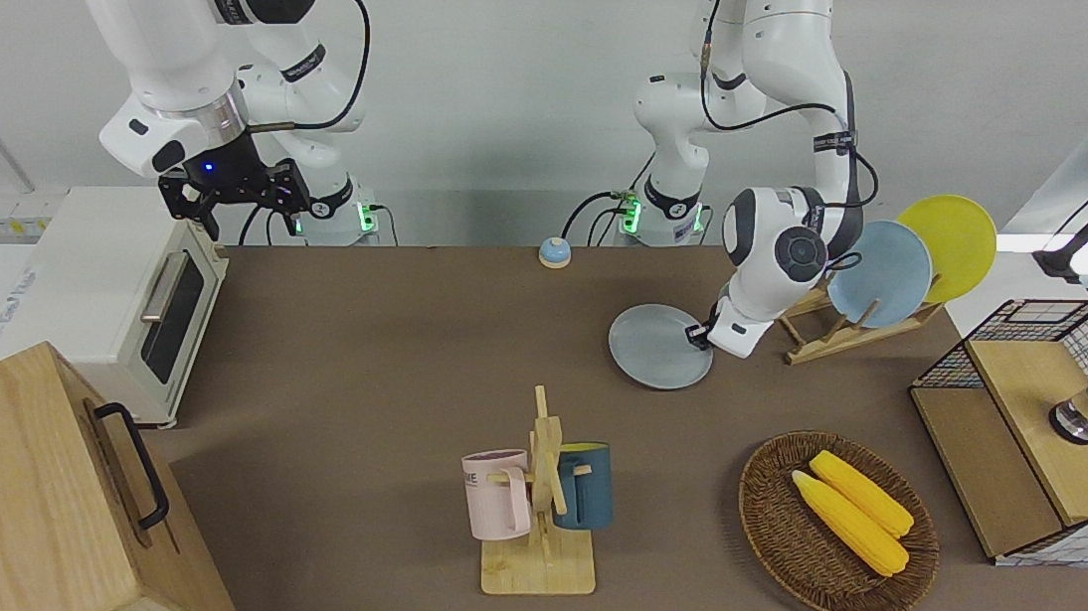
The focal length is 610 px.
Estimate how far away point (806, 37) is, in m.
0.778
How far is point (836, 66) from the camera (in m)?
0.804
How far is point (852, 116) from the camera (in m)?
0.823
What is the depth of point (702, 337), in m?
1.064
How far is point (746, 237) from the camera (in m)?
0.832
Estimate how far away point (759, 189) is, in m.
0.847
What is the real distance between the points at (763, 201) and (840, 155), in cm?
12.4
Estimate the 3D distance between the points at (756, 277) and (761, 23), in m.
0.330
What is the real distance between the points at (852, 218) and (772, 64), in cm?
23.3
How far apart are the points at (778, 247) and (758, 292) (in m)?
0.072
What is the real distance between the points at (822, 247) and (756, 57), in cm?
27.1
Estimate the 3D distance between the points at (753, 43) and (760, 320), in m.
0.374
